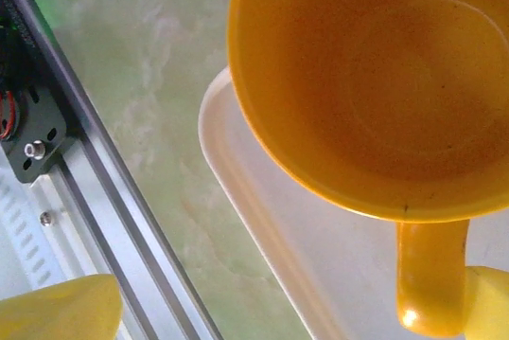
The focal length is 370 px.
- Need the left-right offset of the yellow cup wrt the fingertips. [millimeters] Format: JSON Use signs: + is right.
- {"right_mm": 48}
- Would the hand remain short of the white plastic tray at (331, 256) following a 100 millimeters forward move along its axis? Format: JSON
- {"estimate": false}
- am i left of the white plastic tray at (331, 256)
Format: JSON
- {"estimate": true}
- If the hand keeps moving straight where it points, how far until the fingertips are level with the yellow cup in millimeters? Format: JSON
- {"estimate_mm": 80}
